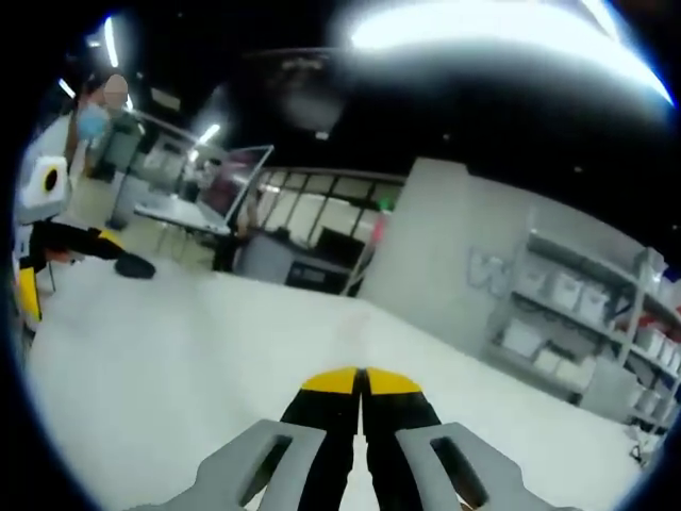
Give the depth of pixel (368,227) relative to the camera. Use a full sentence.
Answer:
The range from the camera to pixel (368,227) is 3.81 m.
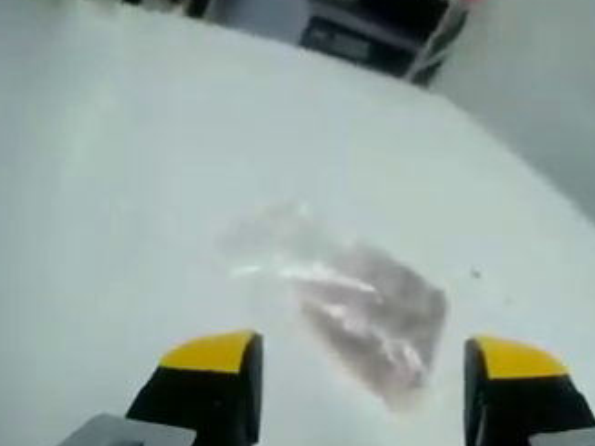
Give the depth of pixel (501,364) relative to the camera. Use a full sentence.
Answer:
The range from the camera to pixel (501,364) is 0.09 m.
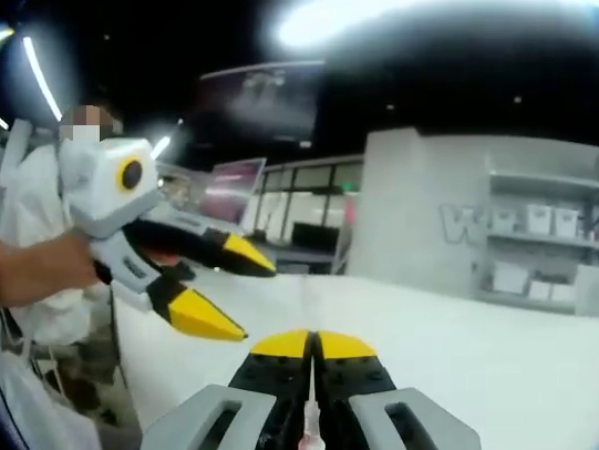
Give the depth of pixel (383,77) relative to the camera. Use a full sentence.
Answer:
The range from the camera to pixel (383,77) is 2.13 m.
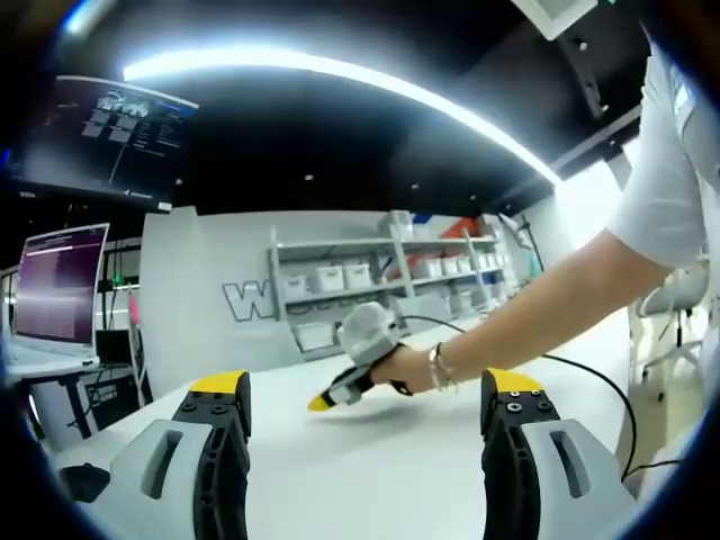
Give the depth of pixel (244,326) relative to the camera. Use a full sentence.
Answer:
The range from the camera to pixel (244,326) is 2.42 m.
